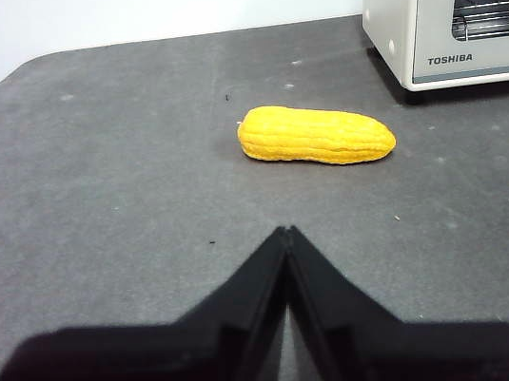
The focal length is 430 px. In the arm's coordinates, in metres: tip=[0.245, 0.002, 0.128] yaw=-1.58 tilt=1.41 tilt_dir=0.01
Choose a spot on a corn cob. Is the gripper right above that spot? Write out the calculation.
Corn cob: at (316, 135)
Going straight down, the gripper lands: below the image
Gap right in the image: about 0.017 m
Gap up in the image: about 0.228 m
Image right, in the arm's axes = (cos(yaw), sin(yaw)) = (cos(-1.58), sin(-1.58)) = (-0.009, -1.000)
Image up, in the arm's axes = (-sin(yaw), cos(yaw)) = (1.000, -0.009)
Move = gap right * image right + gap up * image up = 0.017 * (-0.009, -1.000) + 0.228 * (1.000, -0.009) = (0.228, -0.019) m
New position = tip + move = (0.245, 0.002) + (0.228, -0.019) = (0.473, -0.017) m
Distance to move = sqrt(0.228^2 + (-0.019)^2) = 0.229 m
Lined up (within 0.02 m)? 0.229 >= 0.02, so no
